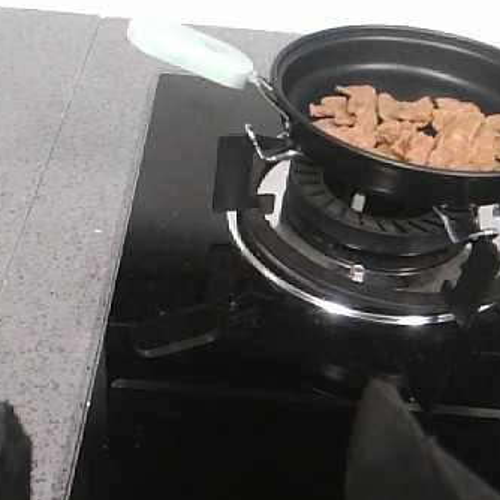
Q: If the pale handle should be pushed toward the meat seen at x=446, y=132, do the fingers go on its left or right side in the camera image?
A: Left.
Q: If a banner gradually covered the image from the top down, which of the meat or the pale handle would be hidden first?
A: The pale handle.
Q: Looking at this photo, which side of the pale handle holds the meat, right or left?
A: Right.
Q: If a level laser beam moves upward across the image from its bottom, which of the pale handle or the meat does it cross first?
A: The meat.
